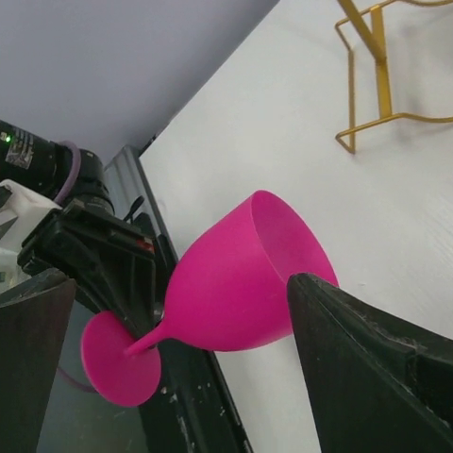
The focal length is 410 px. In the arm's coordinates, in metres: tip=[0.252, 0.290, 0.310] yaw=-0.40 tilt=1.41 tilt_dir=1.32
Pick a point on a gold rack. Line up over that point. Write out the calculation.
Gold rack: pixel (377, 49)
Where the gripper would land: (426, 366)
Error right in the image ≈ 0.046 m (measured in the arm's xy plane; from this camera angle, the point appears left of the landing spot)
Error up in the image ≈ 0.294 m
Image right, in the arm's axes = (cos(yaw), sin(yaw)) = (cos(-0.40), sin(-0.40)) = (0.921, -0.389)
Image up, in the arm's axes = (-sin(yaw), cos(yaw)) = (0.389, 0.921)
Move = error right × image right + error up × image up = 0.046 × (0.921, -0.389) + 0.294 × (0.389, 0.921) = (0.157, 0.253) m
Goal = tip + move = (0.252, 0.290) + (0.157, 0.253) = (0.409, 0.543) m
Length of the move = √(0.157² + 0.253²) = 0.298 m
Lined up before moving (within 0.02 m)? 0.298 ≥ 0.02, so no
